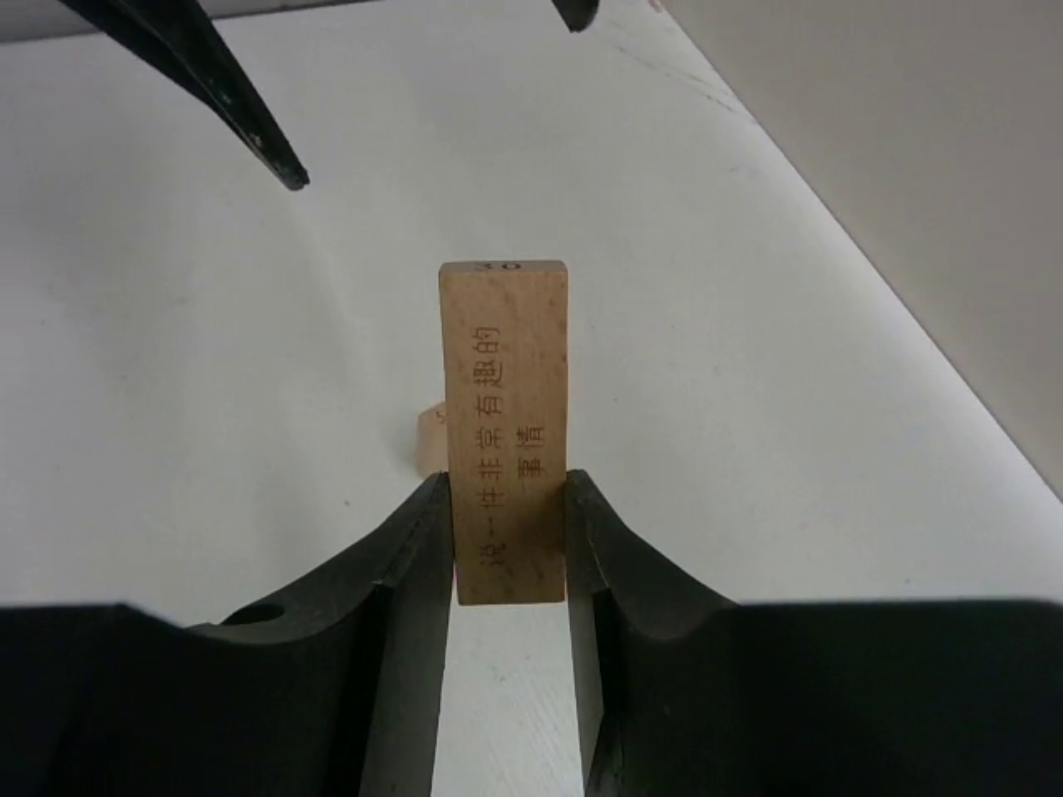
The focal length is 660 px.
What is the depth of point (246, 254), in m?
0.460
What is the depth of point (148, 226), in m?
0.457
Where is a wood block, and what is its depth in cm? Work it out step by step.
Location: (504, 308)
Endpoints: (449, 432), (565, 432)
Size in pixels = 565 - 449 = 116 px
Real size ≈ 2.4 cm
Depth = focal length * real size / size in pixels = 660 * 2.4 / 116 = 13.7 cm
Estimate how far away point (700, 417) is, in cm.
46.5
